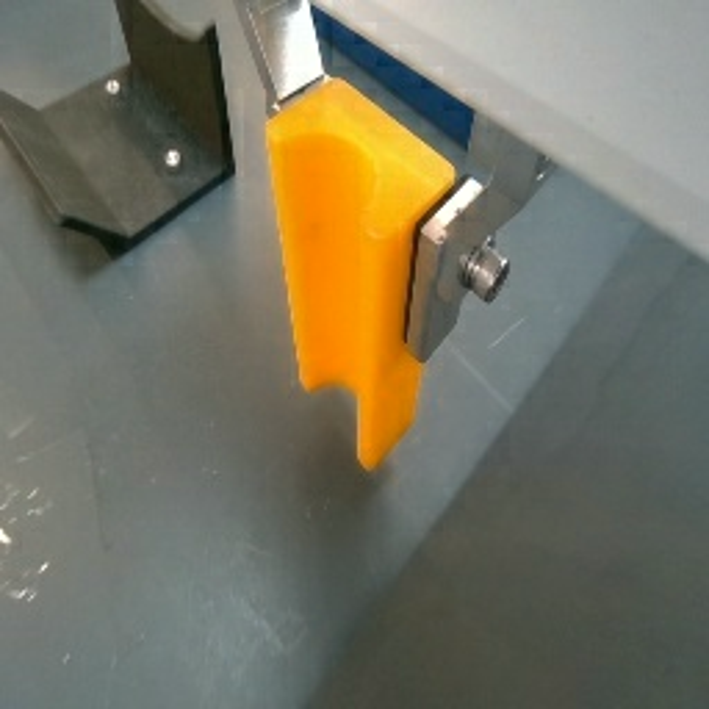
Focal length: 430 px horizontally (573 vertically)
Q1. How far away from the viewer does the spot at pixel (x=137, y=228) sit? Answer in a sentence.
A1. I'd estimate 0.256 m.

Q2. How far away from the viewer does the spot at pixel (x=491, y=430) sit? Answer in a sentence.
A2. I'd estimate 0.224 m.

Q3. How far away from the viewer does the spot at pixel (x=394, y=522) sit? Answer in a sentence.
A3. I'd estimate 0.202 m.

